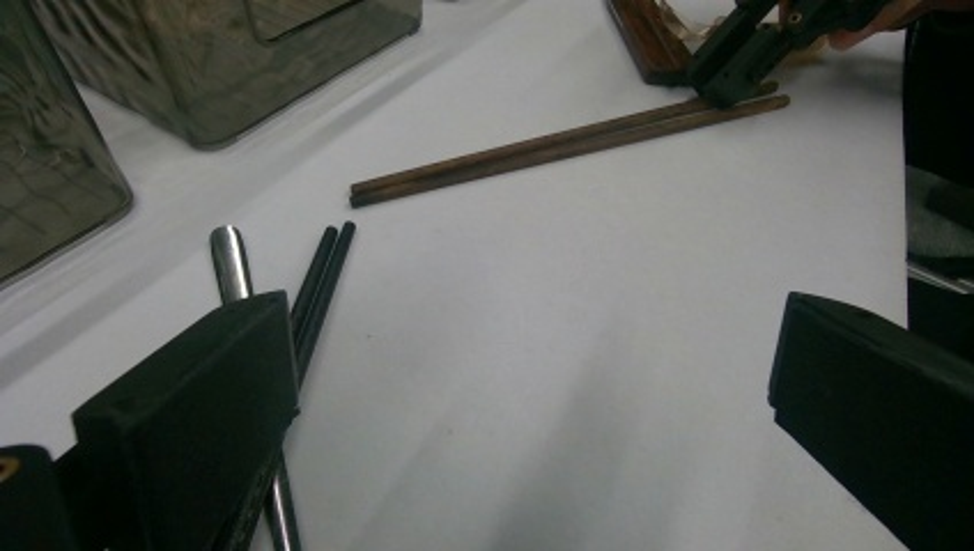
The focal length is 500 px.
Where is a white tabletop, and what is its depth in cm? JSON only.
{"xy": [552, 345], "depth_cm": 16.2}
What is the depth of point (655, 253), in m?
0.195
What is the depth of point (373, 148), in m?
0.211
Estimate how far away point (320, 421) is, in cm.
13.7
